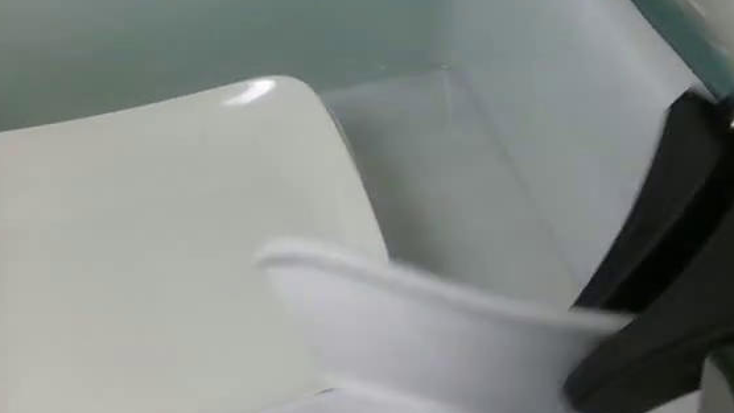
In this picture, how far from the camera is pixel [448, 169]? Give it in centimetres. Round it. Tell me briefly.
From the lens, pixel [448, 169] is about 68 cm away.
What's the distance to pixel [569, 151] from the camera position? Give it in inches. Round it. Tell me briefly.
The range from the camera to pixel [569, 151] is 23 in.
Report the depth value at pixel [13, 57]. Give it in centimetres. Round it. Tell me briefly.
In this image, the depth of pixel [13, 57] is roughly 69 cm.
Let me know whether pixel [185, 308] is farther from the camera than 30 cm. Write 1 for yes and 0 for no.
1
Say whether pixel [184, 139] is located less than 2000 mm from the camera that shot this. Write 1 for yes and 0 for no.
1
